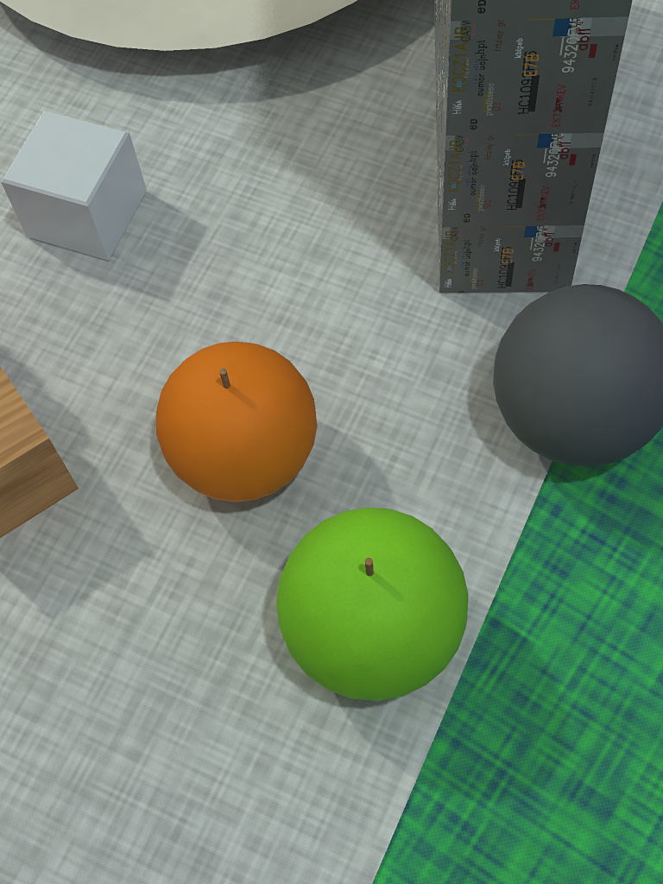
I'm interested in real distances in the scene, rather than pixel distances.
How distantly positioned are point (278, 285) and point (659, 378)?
170 millimetres

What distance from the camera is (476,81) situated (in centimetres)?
39.5

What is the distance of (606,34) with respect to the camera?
375 mm

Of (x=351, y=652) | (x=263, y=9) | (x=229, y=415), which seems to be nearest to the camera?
(x=351, y=652)

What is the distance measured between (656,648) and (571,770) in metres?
0.054

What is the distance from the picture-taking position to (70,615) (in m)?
0.453

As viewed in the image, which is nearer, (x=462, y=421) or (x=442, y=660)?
(x=442, y=660)

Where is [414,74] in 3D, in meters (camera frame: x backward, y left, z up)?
(-0.560, -0.038, 0.169)

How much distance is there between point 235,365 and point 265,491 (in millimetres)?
47

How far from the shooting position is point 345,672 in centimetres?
39.2

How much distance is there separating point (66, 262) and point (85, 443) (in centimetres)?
8.9

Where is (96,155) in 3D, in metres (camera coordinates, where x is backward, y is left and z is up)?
(-0.499, 0.096, 0.117)

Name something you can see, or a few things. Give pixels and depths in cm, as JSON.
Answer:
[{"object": "ball", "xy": [582, 375], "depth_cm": 41.5}]

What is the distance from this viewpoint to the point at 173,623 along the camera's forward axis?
1.473 ft

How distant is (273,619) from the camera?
448 millimetres

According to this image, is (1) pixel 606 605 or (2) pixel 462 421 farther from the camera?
(2) pixel 462 421

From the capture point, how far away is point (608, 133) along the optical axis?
53.9 cm

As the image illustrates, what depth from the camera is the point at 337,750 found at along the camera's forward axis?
0.425 m
